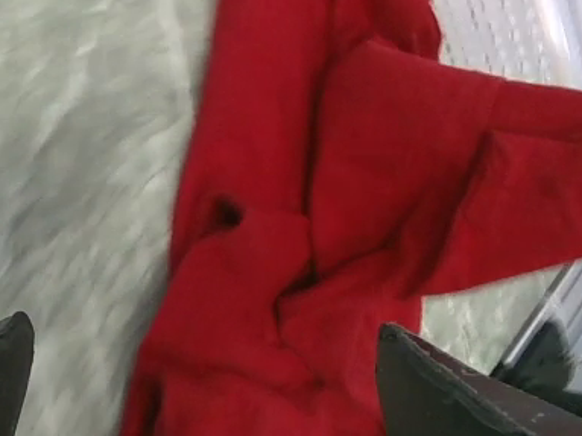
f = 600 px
Question: quick q: the surface at (193, 424) farther from cam than the surface at (566, 23)?
Answer: No.

Question: Compute the depth of the surface at (499, 143) in camera coordinates. No need to be exact. Don't use digits.
Answer: Two hundred ninety-three millimetres.

Question: How far is the surface at (70, 336) from where the picture was taken? No need to be exact. Don't use digits.
Answer: Two hundred sixty-seven millimetres.

Question: depth from camera for the surface at (181, 284)
No need to be exact. Don't use digits.
Answer: Two hundred ninety-two millimetres.

Question: If I'm looking through this camera, how far away is the surface at (347, 145)? No need to be exact. Don't use digits.
Answer: Three hundred forty-three millimetres.

